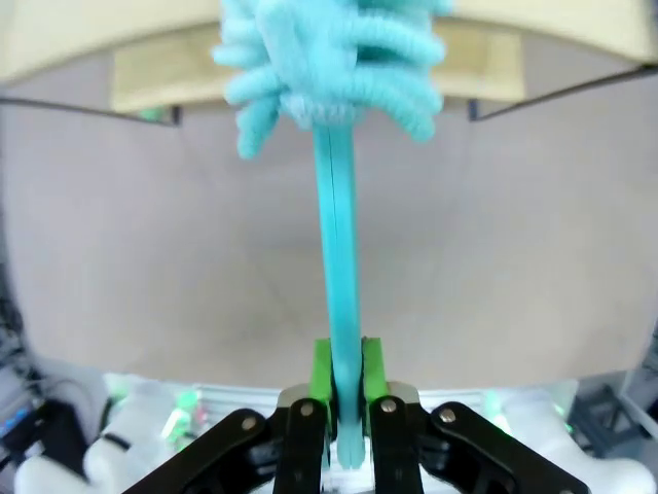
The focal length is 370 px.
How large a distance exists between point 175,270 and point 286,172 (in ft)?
0.707

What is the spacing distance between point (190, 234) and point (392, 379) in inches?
14.21

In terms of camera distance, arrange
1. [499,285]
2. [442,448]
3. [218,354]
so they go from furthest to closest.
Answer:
[218,354]
[499,285]
[442,448]

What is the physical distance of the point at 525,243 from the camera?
1.578 ft

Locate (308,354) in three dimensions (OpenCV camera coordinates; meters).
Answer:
(-0.038, 0.146, 0.529)

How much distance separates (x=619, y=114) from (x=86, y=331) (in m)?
0.948

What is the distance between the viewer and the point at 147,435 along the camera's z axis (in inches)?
23.56

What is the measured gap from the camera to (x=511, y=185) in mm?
465

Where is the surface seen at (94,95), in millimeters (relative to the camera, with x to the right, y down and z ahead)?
(-370, -243, 452)

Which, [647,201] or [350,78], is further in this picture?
[647,201]

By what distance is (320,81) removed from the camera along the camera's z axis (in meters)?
0.102

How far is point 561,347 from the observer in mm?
516

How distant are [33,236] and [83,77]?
0.289m

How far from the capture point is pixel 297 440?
0.306 feet

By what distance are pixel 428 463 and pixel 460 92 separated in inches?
11.57

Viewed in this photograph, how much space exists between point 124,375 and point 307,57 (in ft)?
2.712

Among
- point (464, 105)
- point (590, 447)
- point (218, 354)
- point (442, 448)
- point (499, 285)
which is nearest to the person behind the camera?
point (442, 448)

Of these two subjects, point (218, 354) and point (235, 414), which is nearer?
point (235, 414)

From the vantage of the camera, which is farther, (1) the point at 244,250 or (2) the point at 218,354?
(2) the point at 218,354

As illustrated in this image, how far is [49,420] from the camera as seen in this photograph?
1.442 metres

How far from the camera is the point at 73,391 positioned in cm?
160.4

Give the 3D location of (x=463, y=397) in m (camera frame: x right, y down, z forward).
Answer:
(0.262, 0.294, 0.695)

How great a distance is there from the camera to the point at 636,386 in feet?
4.863
